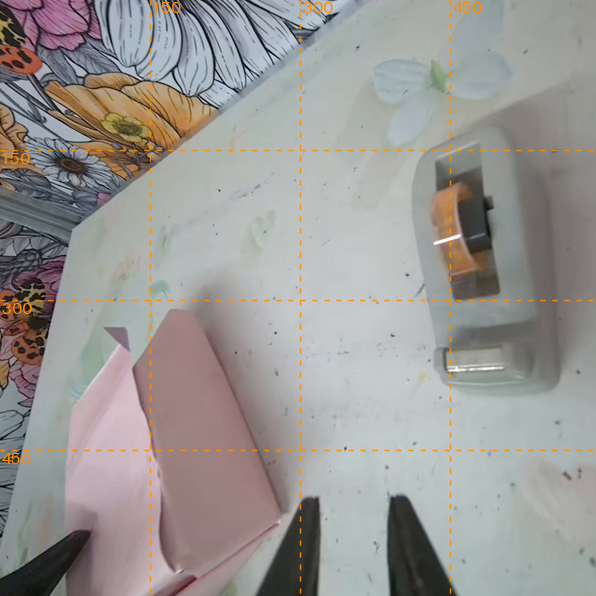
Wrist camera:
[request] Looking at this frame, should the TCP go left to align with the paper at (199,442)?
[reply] yes
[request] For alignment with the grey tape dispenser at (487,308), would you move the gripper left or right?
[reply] right
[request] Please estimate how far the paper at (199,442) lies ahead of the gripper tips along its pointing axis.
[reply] Estimated 12.9 centimeters.
